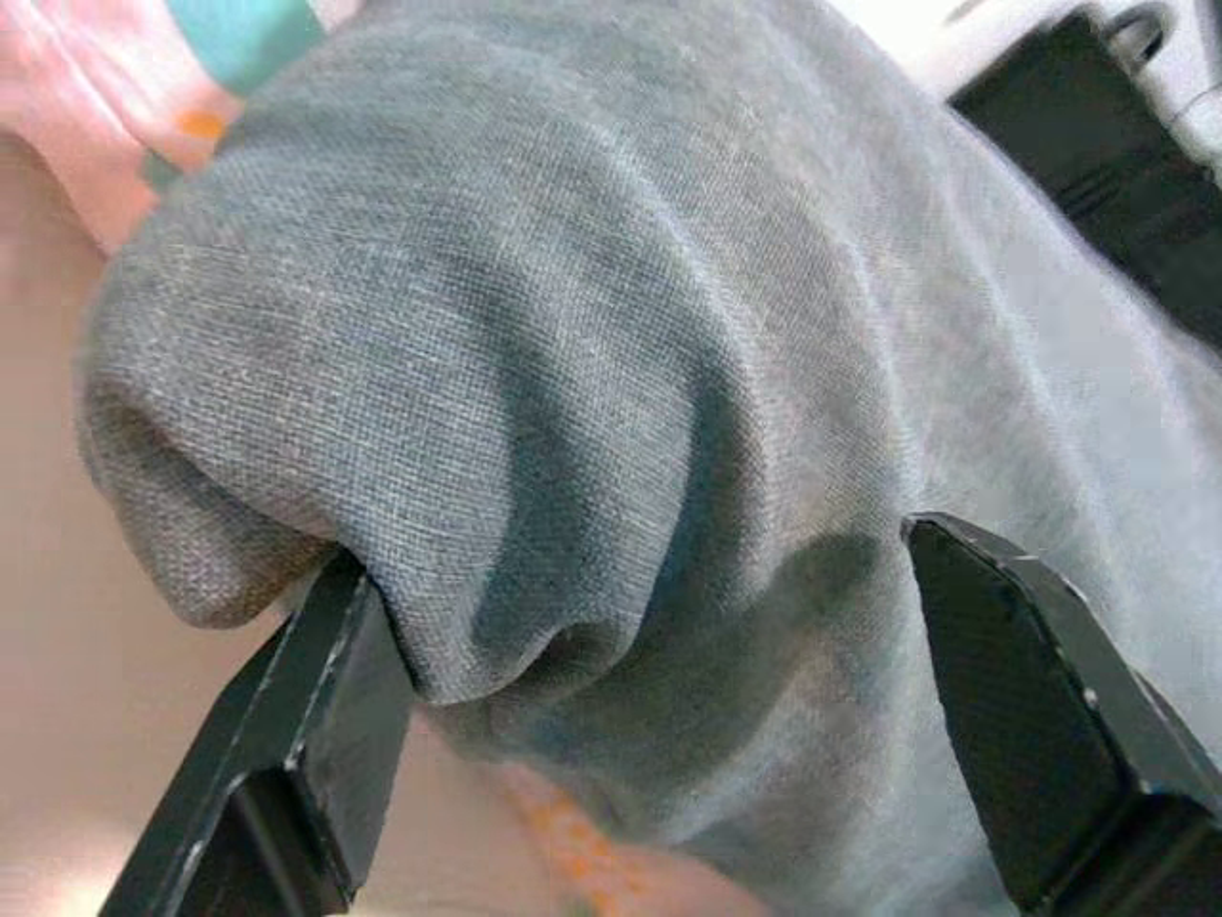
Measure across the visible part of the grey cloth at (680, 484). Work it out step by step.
Physical span: about 14.8 cm
Endpoints: (540, 768), (889, 63)
Apparent span = sqrt((889 - 540)^2 + (768 - 63)^2) = 787 px
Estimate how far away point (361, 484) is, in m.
0.084
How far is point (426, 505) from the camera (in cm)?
8.7
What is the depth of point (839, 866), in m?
0.133
